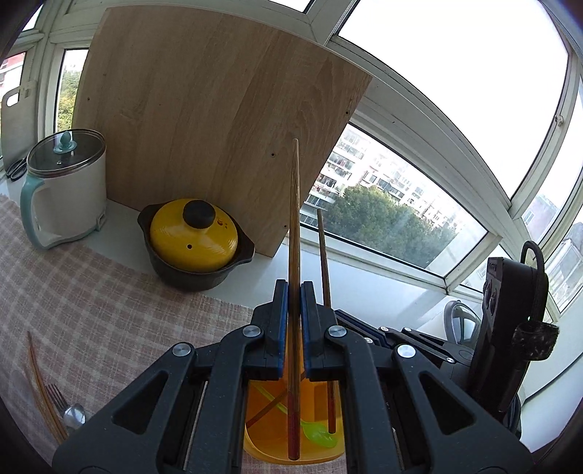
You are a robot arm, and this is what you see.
[INFO] the spot at (x=383, y=121) camera range (centimetres): 36
[INFO] the spot at (x=178, y=358) depth value (centimetres): 6
[INFO] range to the spot at (x=118, y=117) (centimetres): 28
[INFO] the spot at (x=216, y=72) depth beyond the spot at (x=422, y=351) (centimetres): 15
[INFO] Euclidean distance the spot at (x=118, y=117) to the spot at (x=371, y=378) (centimetres): 49
[INFO] the spot at (x=383, y=121)–the spot at (x=422, y=351) distance (centimetres): 38
[INFO] the spot at (x=371, y=378) camera range (centimetres): 5
[INFO] viewer distance to the spot at (x=272, y=204) (centimetres): 42
